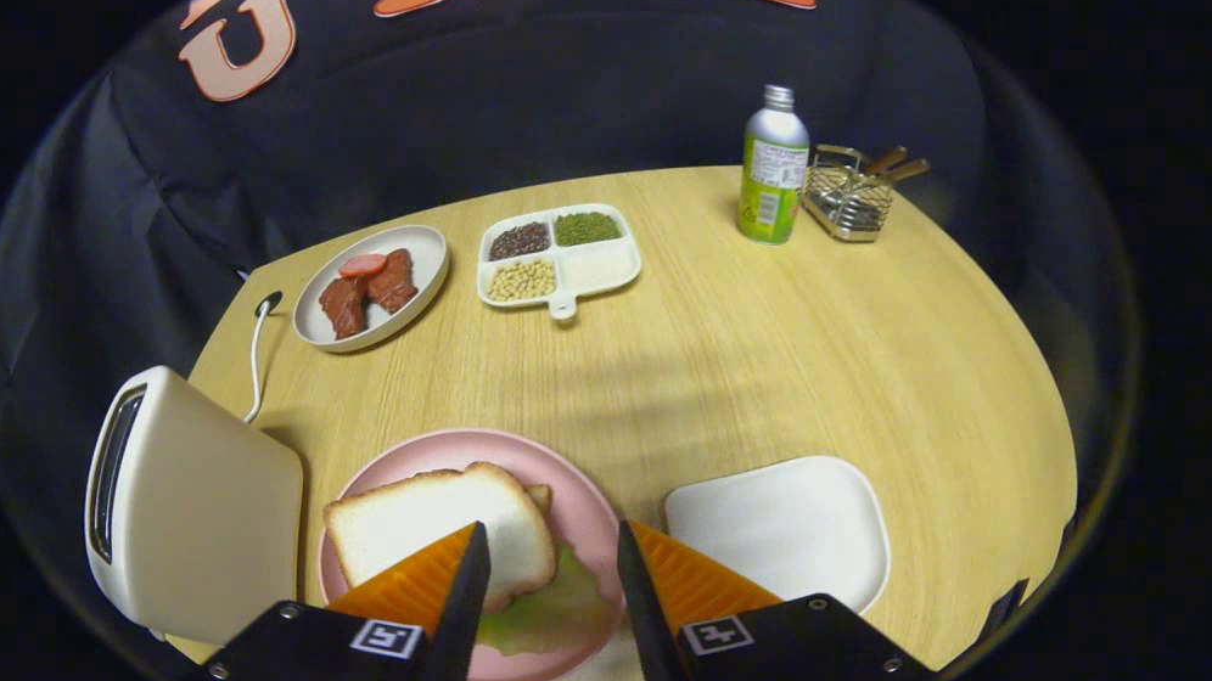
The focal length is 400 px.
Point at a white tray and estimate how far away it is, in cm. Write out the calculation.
Location: (594, 268)
Opposite edges: (476, 280), (637, 248)
Span in the image = √((637 − 476)² + (280 − 248)²) = 164 px
True span ≈ 17.0 cm
Depth = focal length × true span ÷ span in the image = 400 × 17.0 ÷ 164 = 41.5 cm
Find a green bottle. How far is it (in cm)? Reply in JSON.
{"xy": [778, 142], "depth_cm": 27.2}
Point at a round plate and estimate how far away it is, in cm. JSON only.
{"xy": [415, 237], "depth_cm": 46.5}
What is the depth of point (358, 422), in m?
0.322
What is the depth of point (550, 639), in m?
0.169
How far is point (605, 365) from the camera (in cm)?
31.6
